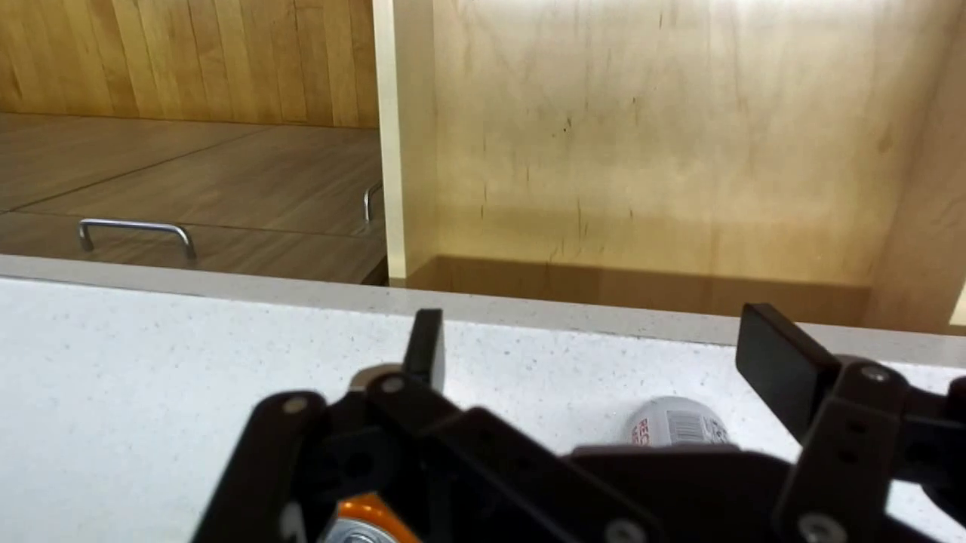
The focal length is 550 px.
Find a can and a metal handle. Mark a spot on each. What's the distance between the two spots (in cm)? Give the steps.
Can: at (672, 421), depth: about 29.3 cm
Metal handle: at (136, 225), depth: about 47.2 cm
Gap in the image plane: about 41.6 cm
Depth gap = 47.2 - 29.3 = 17.9 cm
Distance = sqrt(gap in the image plane^2 + depth gap^2) = sqrt(41.6^2 + 17.9^2) = 45.3 cm
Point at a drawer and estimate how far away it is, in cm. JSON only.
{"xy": [317, 257], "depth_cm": 48.2}
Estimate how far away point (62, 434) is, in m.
0.413
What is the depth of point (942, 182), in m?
0.351
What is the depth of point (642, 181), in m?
0.422
